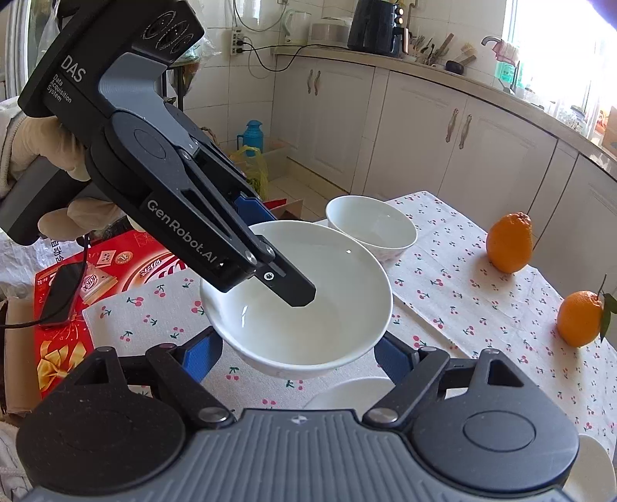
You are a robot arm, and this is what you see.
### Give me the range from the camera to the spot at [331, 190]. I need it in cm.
158.8 cm

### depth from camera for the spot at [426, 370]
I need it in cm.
7.8 cm

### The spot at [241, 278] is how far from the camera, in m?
0.111 m

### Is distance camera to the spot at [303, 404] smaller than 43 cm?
Yes

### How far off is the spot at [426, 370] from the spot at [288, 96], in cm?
183.6 cm

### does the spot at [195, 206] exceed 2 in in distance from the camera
Yes

